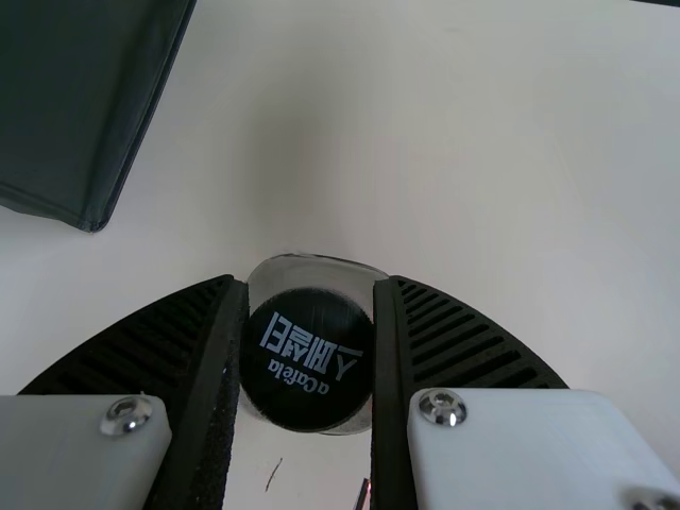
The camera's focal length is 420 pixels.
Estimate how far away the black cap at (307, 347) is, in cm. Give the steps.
Physical span ≈ 3.8 cm
Endpoints: (307, 288), (307, 430)
Span in the image = 430 - 288 = 142 px
Depth = focal length × physical span / span in the image = 420 × 3.8 / 142 = 11.2 cm
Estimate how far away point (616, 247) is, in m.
0.273
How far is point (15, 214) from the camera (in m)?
0.316
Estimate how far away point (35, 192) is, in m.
0.268
